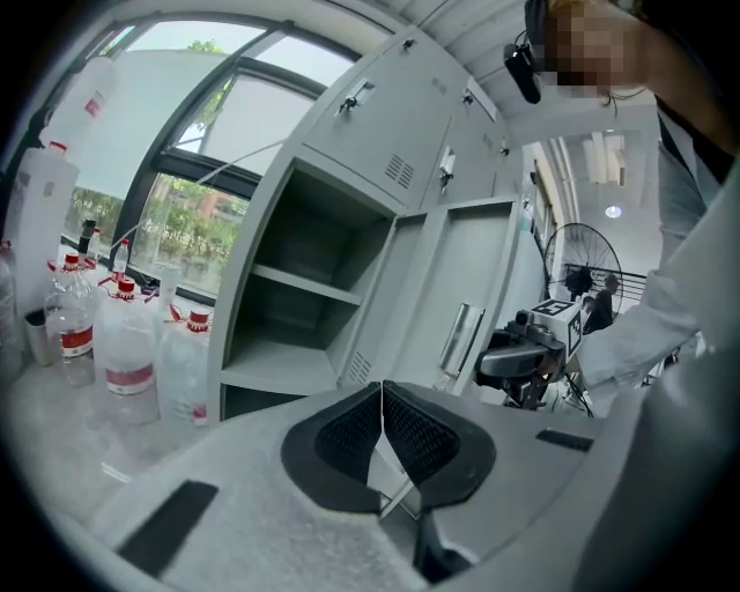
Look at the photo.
The surface at x=471, y=241 is how far from the camera?
21.3 centimetres.

Is the surface at x=349, y=267 further away from the camera than the surface at x=328, y=275? Answer yes or no.
No.

Estimate the camera's range to the surface at x=482, y=360.
15.8 centimetres.

